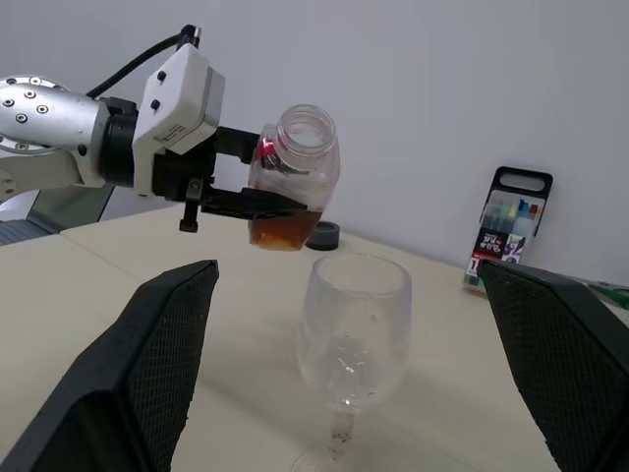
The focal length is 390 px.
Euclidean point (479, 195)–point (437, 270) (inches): 5.4
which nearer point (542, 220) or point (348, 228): point (542, 220)
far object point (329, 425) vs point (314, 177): point (329, 425)
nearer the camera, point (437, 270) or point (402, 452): point (402, 452)
